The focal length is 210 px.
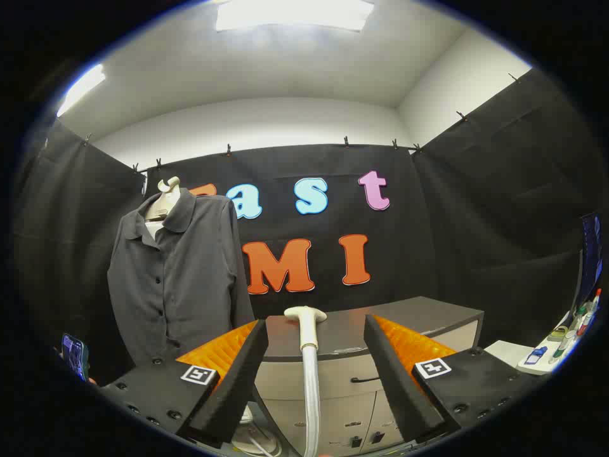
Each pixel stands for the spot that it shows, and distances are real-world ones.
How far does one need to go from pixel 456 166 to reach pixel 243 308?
138.3 centimetres

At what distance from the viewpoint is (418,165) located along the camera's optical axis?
1369mm

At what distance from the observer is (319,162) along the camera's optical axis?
4.362 feet

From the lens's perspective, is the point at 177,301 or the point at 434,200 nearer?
the point at 177,301

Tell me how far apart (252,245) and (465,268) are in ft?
4.137

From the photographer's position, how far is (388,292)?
3.674 feet

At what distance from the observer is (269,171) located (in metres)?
1.298

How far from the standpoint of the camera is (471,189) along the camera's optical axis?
2.920 feet

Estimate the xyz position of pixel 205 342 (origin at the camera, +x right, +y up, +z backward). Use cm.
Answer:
(-24.2, -30.9, -38.6)

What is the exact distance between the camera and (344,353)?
33.3cm

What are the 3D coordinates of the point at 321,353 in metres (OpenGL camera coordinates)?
(0.030, -0.282, -0.338)

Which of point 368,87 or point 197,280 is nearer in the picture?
point 197,280

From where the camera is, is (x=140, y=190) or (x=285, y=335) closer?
(x=285, y=335)

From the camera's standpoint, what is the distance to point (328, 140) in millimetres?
1994

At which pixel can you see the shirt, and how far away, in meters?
(181, 279), 0.441 meters

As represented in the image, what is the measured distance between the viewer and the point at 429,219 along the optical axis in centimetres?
125.1

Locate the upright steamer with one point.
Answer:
(306,324)

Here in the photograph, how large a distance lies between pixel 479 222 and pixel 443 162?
0.535 m

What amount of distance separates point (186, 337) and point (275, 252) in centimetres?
78.2
